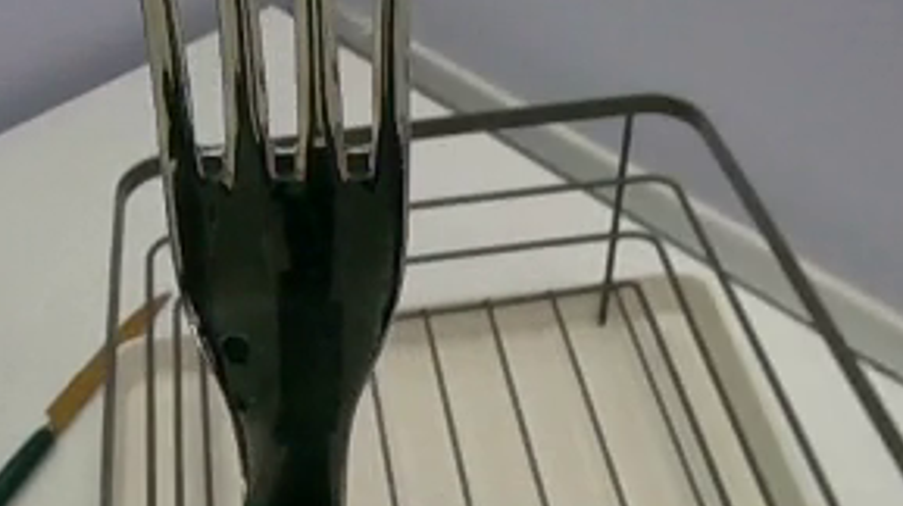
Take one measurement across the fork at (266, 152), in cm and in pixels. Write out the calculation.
Physical size ≈ 2.4 cm
Opposite edges: (160, 156), (406, 149)
Size in the image = √((406 − 160)² + (156 − 149)²) = 246 px
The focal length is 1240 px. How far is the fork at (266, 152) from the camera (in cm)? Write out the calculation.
Distance from the camera = focal length × physical size / size in the image = 1240 × 2.4 / 246 = 12.1 cm
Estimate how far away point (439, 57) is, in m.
0.827
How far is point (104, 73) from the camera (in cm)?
85.7
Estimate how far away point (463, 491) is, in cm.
52.9
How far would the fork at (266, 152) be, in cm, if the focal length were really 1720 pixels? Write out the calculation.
Distance from the camera = focal length × physical size / size in the image = 1720 × 2.4 / 246 = 16.8 cm
